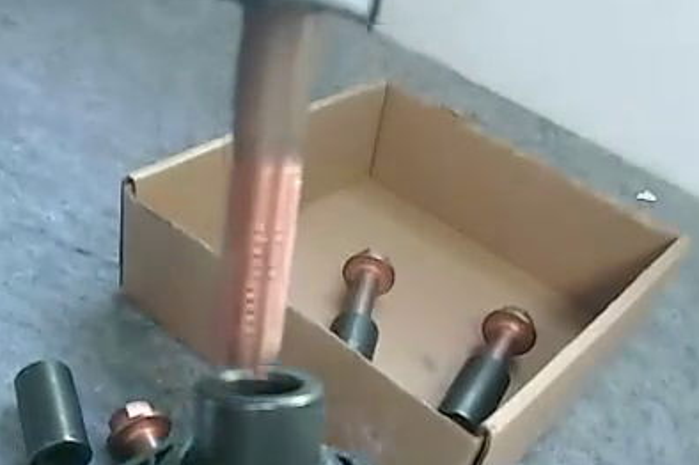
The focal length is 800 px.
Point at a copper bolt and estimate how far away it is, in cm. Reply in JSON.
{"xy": [137, 425], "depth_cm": 23.8}
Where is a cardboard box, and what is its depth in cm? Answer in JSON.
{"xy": [485, 229], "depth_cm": 35.5}
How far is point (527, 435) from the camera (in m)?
0.25
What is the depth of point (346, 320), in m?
0.28
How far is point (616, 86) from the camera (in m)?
0.45
